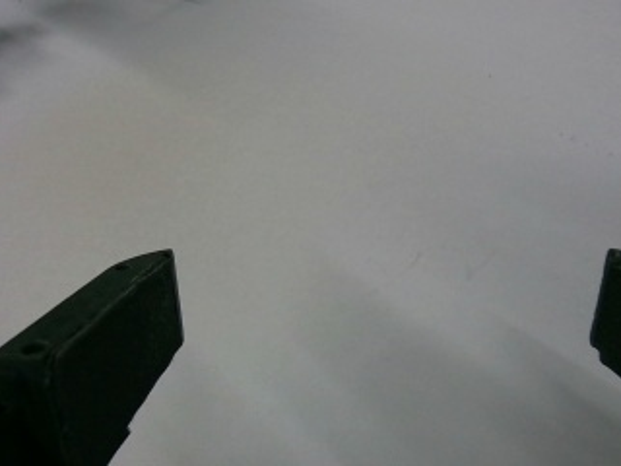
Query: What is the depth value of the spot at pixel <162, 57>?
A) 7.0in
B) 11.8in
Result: B
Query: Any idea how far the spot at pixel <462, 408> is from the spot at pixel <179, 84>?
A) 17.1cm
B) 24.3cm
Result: B
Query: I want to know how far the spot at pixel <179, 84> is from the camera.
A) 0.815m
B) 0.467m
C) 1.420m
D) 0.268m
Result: D
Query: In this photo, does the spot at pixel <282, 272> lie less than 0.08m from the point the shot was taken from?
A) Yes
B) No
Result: B
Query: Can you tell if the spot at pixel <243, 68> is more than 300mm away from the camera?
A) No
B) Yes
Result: A
